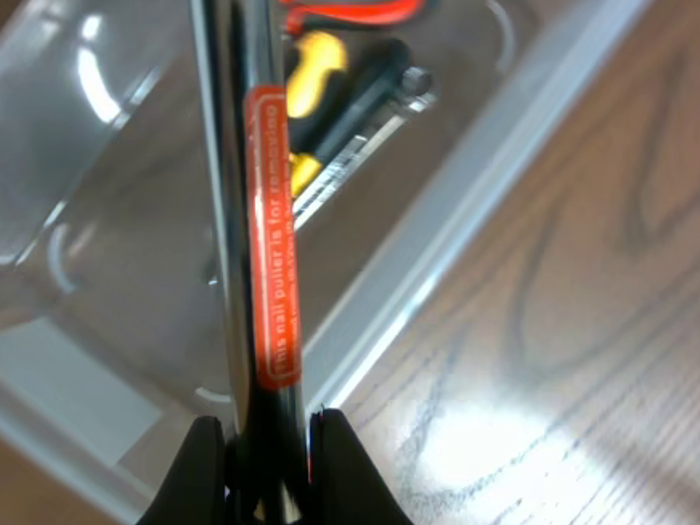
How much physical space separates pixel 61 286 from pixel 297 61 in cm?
18.1

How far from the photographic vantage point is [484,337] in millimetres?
296

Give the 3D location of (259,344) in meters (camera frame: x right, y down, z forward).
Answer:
(-0.014, 0.012, 0.077)

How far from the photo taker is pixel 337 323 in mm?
290

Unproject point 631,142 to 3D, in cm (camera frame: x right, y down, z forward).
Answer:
(15.3, -6.6, 30.1)

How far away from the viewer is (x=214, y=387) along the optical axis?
0.935 ft

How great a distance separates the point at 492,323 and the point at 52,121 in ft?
0.89

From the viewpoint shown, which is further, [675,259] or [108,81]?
[675,259]

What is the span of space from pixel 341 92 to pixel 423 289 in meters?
0.12

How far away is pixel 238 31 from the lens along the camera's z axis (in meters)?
0.07

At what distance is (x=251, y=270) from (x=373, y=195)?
220 millimetres

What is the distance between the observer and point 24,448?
28.0 cm

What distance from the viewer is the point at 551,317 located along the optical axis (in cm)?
29.9

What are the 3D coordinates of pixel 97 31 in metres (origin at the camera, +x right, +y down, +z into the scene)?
(-0.144, -0.132, 0.279)

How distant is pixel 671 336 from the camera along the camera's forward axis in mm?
303

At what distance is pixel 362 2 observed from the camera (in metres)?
0.29

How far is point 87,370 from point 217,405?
0.245 feet

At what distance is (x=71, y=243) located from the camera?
0.28 metres

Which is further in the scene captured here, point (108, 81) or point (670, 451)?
point (670, 451)

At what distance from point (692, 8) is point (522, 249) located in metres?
0.16
